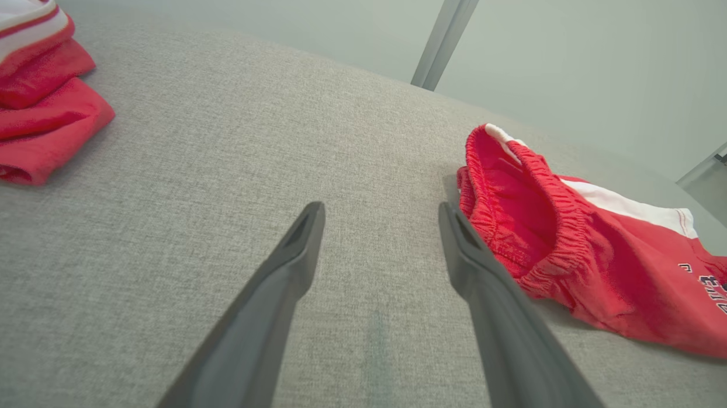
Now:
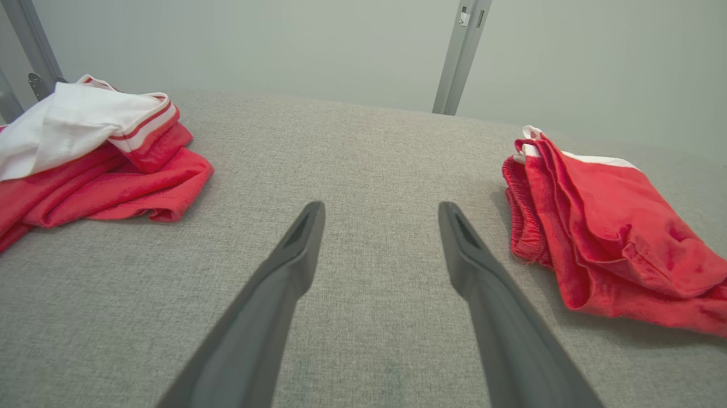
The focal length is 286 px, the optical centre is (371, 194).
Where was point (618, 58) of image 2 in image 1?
[603, 61]
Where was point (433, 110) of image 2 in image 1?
[412, 81]
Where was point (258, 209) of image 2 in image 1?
[168, 180]
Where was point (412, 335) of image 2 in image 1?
[359, 379]
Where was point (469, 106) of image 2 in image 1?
[449, 84]
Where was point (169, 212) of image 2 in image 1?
[26, 173]
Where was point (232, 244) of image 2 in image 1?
[119, 229]
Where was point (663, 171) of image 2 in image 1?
[634, 185]
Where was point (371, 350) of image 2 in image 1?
[302, 401]
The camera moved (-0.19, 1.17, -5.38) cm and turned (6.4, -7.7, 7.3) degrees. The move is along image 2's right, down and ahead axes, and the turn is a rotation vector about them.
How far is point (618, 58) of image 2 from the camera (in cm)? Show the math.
Match in image 1: (603, 61)
Lens distortion: too large to triangulate
Estimated depth ~ 69.6 cm
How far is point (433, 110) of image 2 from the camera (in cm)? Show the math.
Match in image 1: (412, 81)
Lens distortion: small
Without the rotation = (412, 81) rotated by (-6.4, 7.7, -7.3) degrees = (437, 108)
Parallax in x = 437 - 433 = 4 px, too small to triangulate
Estimated depth ~ 77.1 cm
